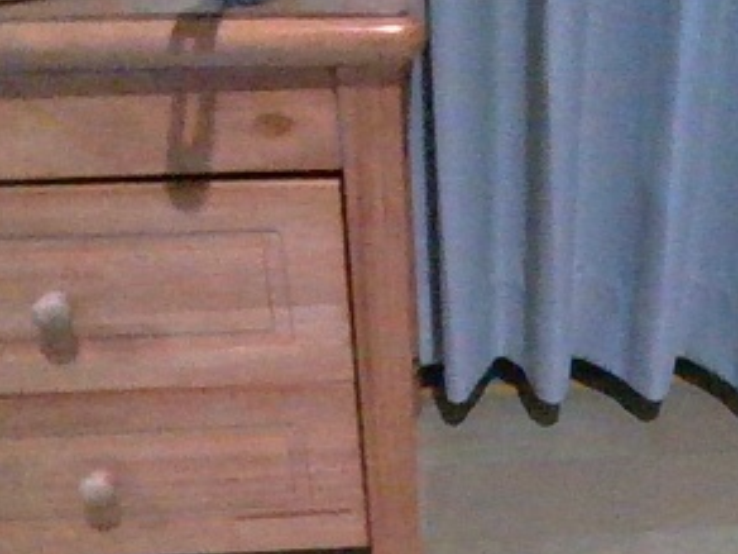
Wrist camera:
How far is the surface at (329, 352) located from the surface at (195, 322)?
about 9.3 cm
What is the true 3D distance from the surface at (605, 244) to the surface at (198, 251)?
about 45.3 cm
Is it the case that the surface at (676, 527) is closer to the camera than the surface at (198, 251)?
no
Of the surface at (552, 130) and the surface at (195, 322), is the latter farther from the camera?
no
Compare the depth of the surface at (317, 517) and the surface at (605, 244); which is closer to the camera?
the surface at (317, 517)
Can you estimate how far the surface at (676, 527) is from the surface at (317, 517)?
about 43.5 cm
